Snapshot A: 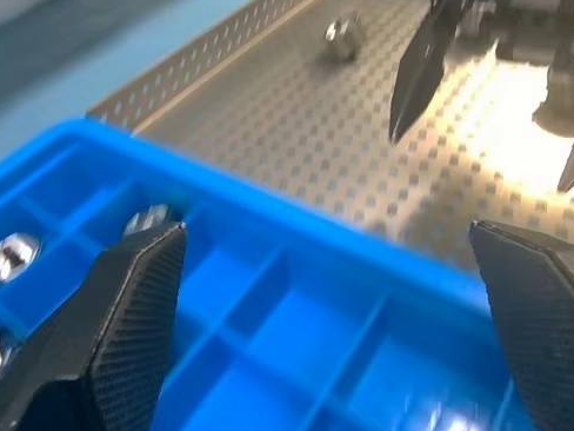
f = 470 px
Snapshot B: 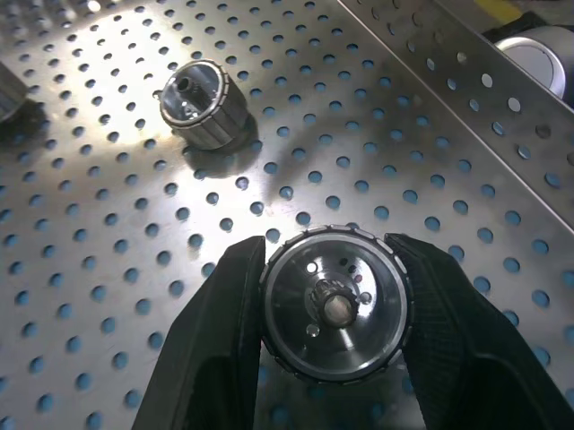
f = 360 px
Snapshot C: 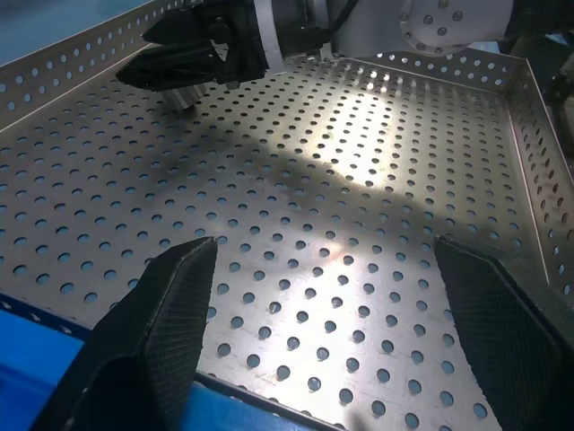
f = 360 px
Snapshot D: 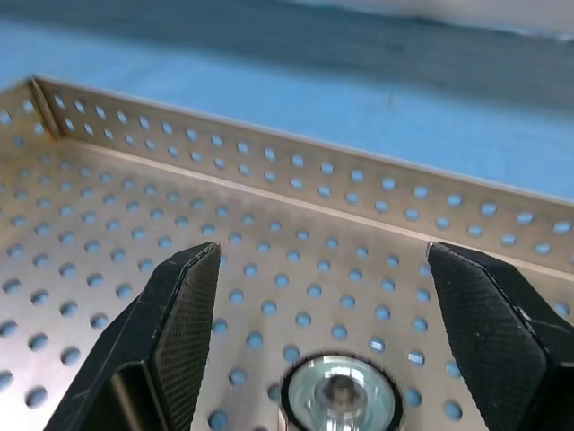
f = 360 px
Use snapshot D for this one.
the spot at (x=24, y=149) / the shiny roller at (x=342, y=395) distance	22.3 cm
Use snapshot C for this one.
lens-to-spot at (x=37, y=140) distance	26.2 cm
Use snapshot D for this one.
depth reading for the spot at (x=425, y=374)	12.7 cm
